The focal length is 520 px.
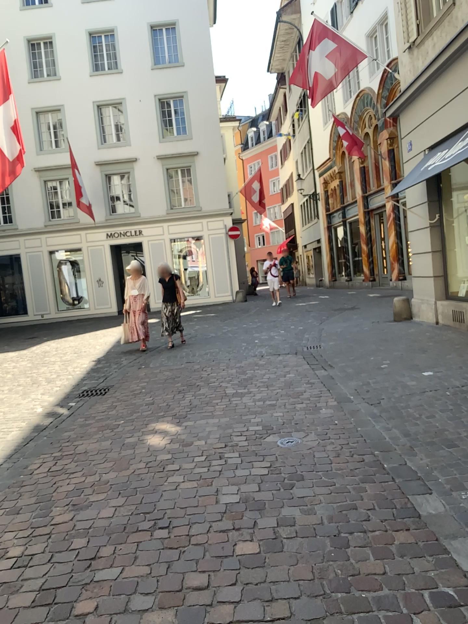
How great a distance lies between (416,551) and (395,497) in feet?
1.78

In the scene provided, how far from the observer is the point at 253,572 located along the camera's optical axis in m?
2.26

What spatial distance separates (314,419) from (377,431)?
23.6 inches

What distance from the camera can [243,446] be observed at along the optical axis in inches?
153

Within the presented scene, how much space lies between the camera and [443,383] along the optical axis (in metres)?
4.96

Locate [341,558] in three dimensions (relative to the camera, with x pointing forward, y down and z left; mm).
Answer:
(2326, 1101, -472)

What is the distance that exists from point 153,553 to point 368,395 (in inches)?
117

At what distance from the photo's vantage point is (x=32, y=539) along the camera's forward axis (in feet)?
9.21

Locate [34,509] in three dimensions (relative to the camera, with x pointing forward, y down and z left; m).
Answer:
(3.18, 1.21, 1.22)

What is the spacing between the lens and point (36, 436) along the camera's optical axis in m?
4.88

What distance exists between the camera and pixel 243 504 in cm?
292

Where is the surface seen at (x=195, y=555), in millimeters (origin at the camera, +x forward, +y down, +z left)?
(2426, 1137, 185)

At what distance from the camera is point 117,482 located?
3.40 metres

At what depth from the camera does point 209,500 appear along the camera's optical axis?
3018mm

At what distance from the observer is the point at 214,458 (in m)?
3.68
